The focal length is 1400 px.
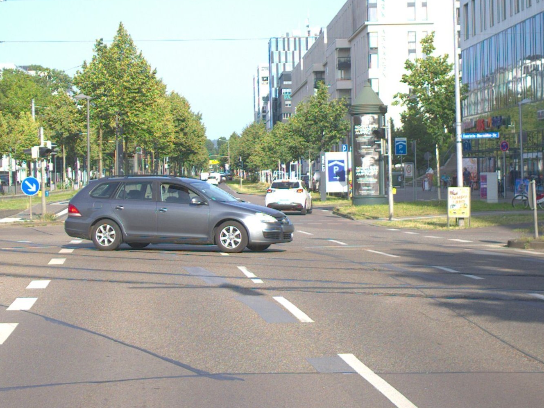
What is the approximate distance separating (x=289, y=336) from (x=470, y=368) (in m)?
2.35

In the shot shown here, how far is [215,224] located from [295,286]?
8.38 m

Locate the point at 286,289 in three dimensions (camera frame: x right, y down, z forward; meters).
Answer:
(0.18, 1.08, 17.78)

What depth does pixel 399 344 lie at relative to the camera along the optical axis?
1217 cm

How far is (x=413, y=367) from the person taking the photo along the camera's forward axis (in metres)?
10.9

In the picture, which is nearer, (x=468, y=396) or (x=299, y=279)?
(x=468, y=396)

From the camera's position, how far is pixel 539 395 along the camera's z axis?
31.2 ft

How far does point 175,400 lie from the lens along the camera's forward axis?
9.34 metres

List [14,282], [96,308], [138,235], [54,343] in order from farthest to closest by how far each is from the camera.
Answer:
[138,235] > [14,282] > [96,308] > [54,343]

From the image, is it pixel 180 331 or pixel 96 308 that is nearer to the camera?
pixel 180 331

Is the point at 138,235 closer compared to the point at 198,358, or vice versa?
the point at 198,358

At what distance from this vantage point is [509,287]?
17901mm

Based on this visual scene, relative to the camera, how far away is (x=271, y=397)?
9423 millimetres

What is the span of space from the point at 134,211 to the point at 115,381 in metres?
17.0

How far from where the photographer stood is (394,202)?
5797cm

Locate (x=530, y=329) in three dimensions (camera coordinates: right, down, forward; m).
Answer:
(2.42, 1.17, 13.27)

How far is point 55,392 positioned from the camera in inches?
380

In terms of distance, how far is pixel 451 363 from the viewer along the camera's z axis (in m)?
11.2

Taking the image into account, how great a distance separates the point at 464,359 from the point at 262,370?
5.51 feet

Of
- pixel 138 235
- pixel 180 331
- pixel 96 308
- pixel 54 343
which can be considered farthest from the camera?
pixel 138 235

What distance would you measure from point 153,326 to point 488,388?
15.3 ft

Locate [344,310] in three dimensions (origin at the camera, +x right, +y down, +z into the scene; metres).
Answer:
(0.77, 1.12, 14.86)

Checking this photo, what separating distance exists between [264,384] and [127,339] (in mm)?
2776
